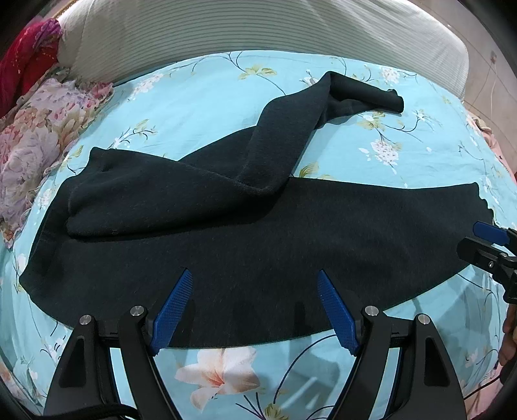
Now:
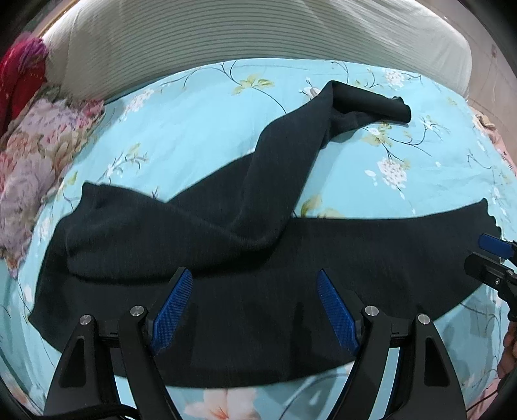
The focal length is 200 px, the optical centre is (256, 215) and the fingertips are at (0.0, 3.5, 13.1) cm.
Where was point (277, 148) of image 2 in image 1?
[278, 121]
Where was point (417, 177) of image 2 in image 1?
[409, 158]
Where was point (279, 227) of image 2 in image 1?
[281, 180]
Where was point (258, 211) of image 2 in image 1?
[261, 166]
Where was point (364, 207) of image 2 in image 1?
[357, 176]
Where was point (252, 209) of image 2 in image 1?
[256, 164]
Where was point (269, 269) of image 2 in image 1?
[270, 221]
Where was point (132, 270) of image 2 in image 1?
[136, 220]
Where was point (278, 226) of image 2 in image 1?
[280, 179]
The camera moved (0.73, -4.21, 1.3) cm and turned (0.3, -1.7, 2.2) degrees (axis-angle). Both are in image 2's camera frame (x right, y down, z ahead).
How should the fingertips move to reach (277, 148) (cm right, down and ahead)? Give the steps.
Match in image 1: (278, 121)
Lens distortion: too large to triangulate
Estimated depth ≈ 21.1 cm
Right of the camera ≈ 2.3 cm
Down from the camera ≈ -7.4 cm
From the fingertips = (right, down, depth) - fingertips = (2.3, -7.4, 21.1) - (0.0, 3.5, 13.1) = (2.3, -10.9, 8.0) cm
Is that point where the fingertips would close? no
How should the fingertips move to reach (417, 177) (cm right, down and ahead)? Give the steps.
Match in image 1: (409, 158)
Lens distortion: too large to triangulate
Estimated depth ≈ 20.6 cm
Right of the camera ≈ 22.4 cm
Down from the camera ≈ -5.3 cm
From the fingertips = (right, down, depth) - fingertips = (22.4, -5.3, 20.6) - (0.0, 3.5, 13.1) = (22.4, -8.8, 7.5) cm
Is that point where the fingertips would close? no
